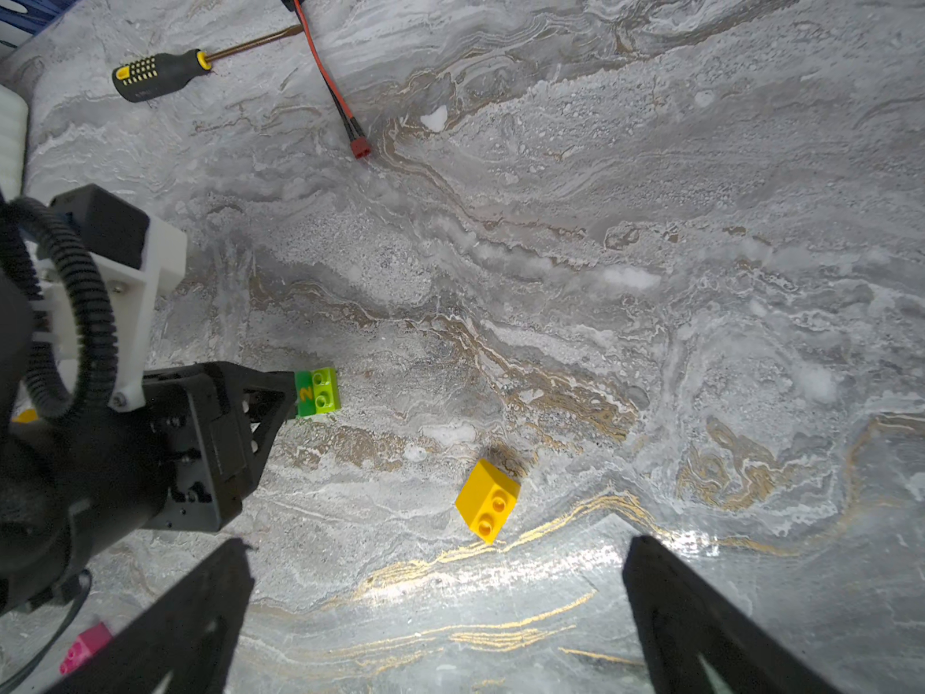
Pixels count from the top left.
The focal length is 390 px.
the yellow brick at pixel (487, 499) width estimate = 3.6 cm.
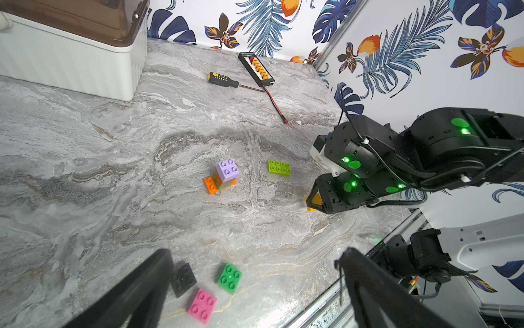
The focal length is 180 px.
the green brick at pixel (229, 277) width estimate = 3.3 cm.
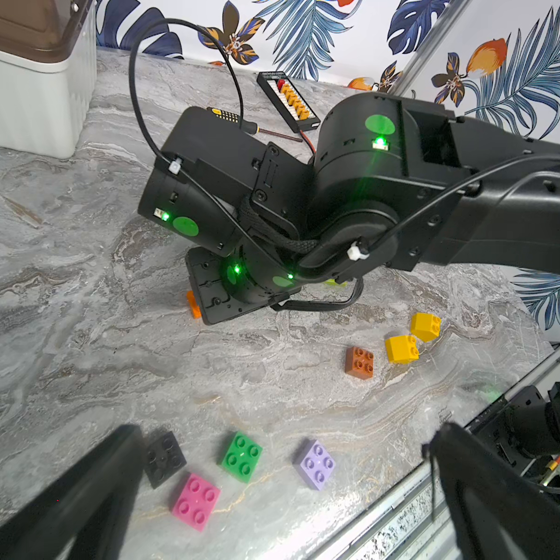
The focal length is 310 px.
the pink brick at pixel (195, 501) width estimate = 3.3 cm.
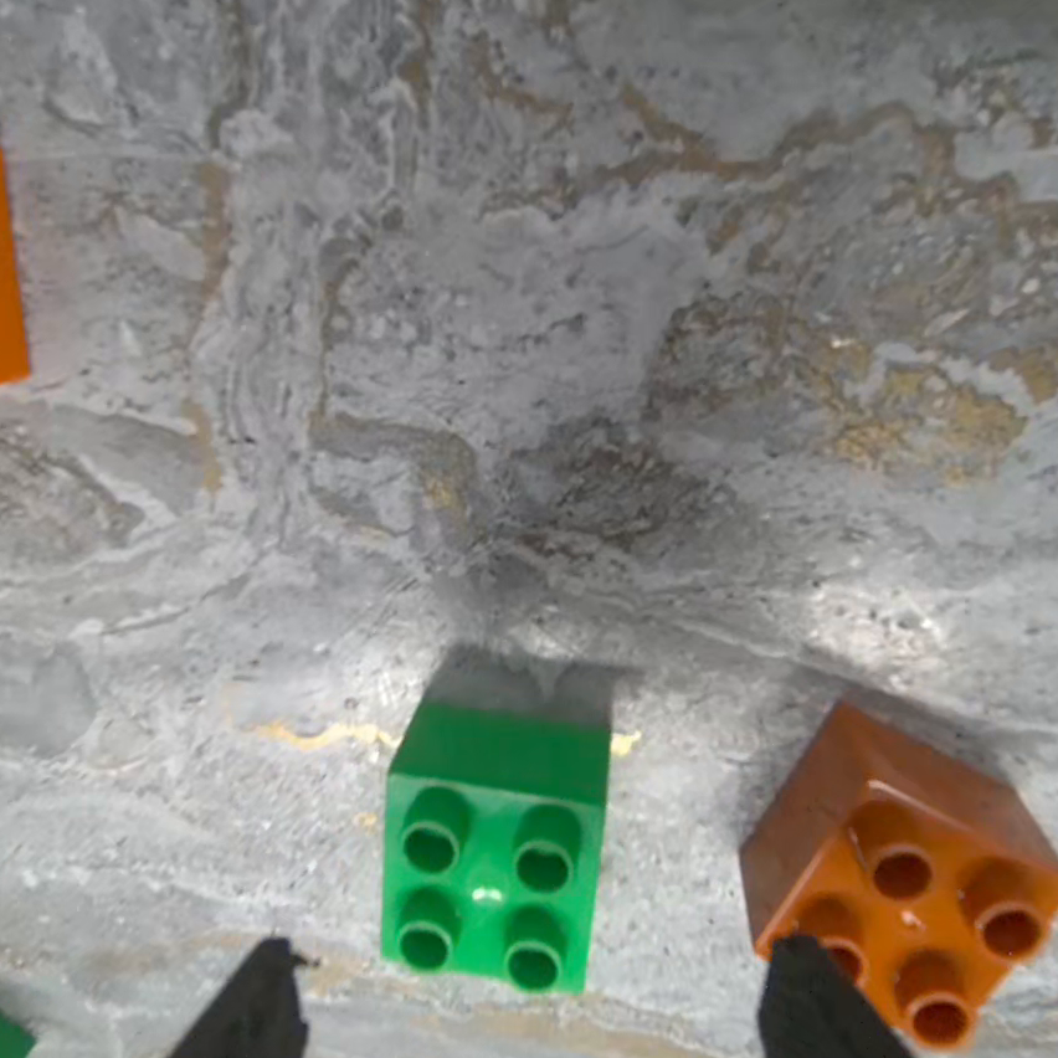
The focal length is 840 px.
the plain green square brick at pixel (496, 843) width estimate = 3.0 cm.
